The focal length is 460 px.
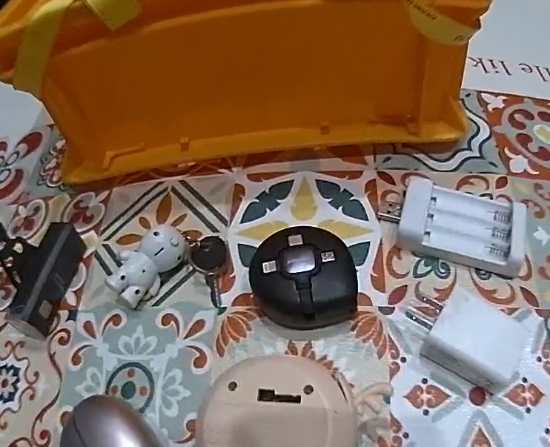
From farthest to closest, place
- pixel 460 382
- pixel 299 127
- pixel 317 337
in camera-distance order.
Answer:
pixel 299 127
pixel 317 337
pixel 460 382

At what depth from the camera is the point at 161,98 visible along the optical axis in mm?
278

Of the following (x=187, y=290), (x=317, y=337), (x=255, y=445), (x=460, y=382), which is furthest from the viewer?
(x=187, y=290)

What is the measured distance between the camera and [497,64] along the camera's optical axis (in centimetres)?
37.1

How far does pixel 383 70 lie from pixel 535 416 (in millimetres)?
212

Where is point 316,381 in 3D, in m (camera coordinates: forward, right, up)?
(0.180, 0.017, -0.065)

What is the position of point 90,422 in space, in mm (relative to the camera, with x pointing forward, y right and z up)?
(188, -89, -90)

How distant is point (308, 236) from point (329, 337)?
0.054m

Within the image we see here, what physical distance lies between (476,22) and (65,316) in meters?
0.303

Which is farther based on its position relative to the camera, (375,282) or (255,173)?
(255,173)

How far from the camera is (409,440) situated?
193mm

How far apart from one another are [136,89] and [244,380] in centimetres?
18.8

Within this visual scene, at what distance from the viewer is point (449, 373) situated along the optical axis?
0.689 ft

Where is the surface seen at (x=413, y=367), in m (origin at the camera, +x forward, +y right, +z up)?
(0.215, 0.070, -0.070)

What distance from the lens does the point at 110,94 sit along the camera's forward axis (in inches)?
10.59

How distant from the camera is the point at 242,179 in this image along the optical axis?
1.009ft

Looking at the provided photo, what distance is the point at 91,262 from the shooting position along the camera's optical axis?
0.931ft

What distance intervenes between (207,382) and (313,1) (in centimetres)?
20.6

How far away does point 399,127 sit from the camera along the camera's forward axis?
29.7 cm

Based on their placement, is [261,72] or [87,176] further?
[87,176]

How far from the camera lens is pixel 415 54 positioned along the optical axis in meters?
0.251

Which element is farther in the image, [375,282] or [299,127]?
[299,127]

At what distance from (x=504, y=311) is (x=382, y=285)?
70 millimetres
